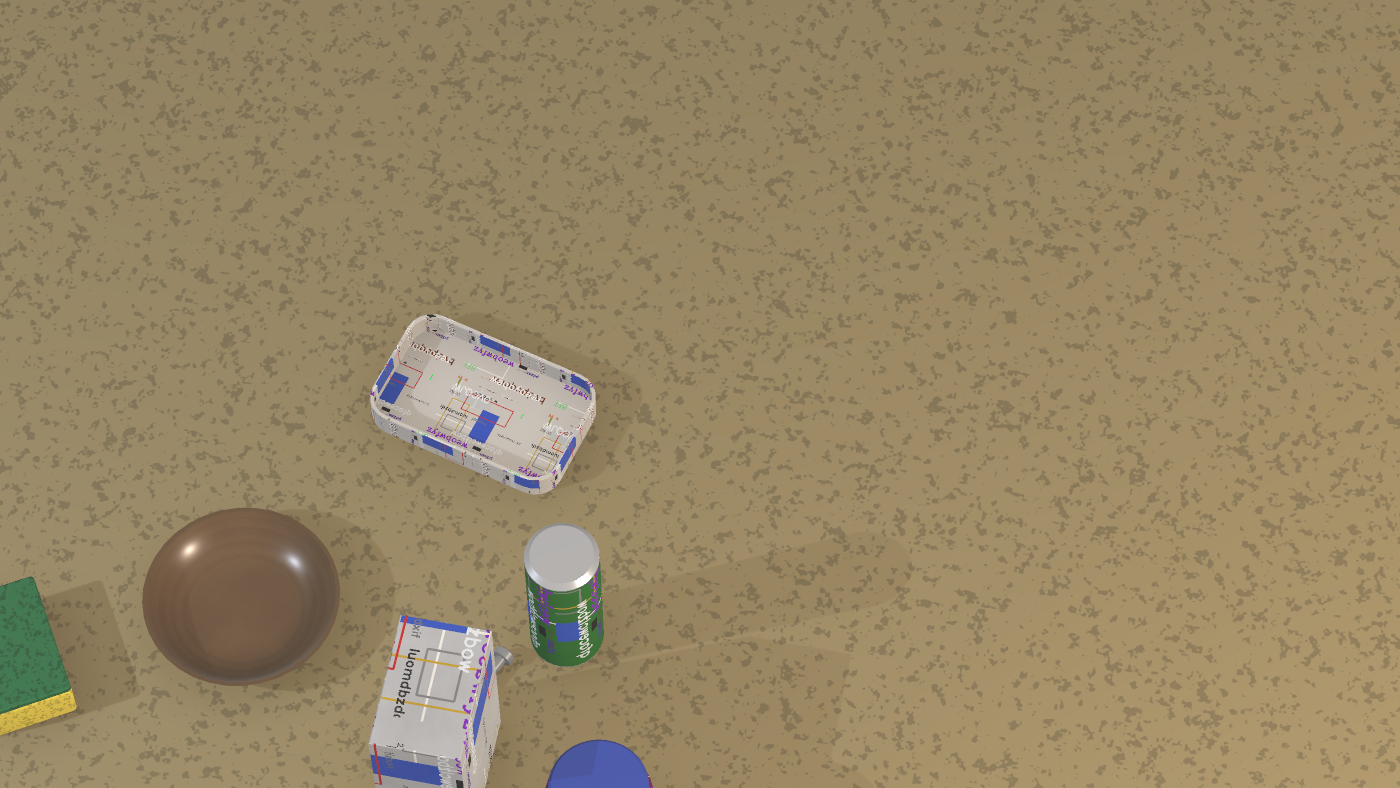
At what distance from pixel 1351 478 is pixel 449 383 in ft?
2.195

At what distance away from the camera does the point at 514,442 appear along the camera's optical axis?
340.9cm

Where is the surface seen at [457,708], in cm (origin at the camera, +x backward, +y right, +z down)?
(-314.5, -16.5, 21.4)

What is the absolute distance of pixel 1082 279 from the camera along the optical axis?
11.404 feet

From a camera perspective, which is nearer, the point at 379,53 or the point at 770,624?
the point at 770,624

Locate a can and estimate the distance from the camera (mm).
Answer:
(564, 594), 3216 mm

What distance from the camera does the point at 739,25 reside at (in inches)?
141.10

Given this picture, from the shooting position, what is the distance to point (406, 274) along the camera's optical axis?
11.419 feet

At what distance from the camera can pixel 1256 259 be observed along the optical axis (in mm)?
3484

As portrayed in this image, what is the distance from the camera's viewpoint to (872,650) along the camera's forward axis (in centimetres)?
333.2

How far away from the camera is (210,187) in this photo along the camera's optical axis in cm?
351.7

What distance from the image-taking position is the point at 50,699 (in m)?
3.282

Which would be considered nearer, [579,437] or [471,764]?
[471,764]

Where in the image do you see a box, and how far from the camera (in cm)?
[436,708], 314.5 cm

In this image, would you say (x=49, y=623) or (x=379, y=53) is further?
(x=379, y=53)

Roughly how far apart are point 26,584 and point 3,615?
2.9 cm

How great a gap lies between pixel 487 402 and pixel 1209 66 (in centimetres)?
62.4

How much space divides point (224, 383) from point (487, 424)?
20.0cm

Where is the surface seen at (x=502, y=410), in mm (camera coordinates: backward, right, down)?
(-3422, -146, 12)
